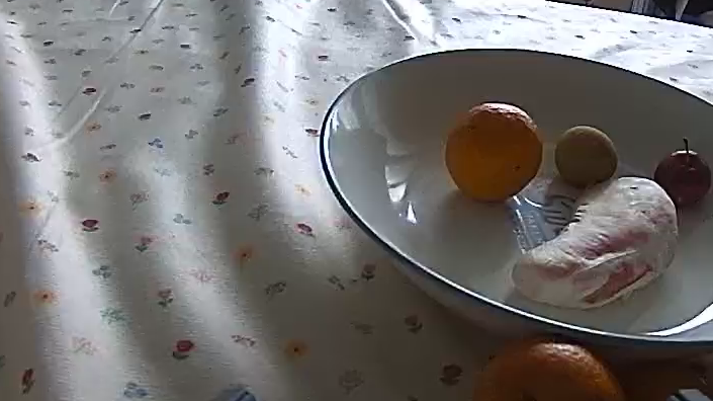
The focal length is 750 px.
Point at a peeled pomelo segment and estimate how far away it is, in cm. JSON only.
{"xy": [621, 237], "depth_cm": 26.7}
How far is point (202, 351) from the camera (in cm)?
21.9
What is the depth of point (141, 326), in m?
0.22
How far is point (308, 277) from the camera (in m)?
0.25
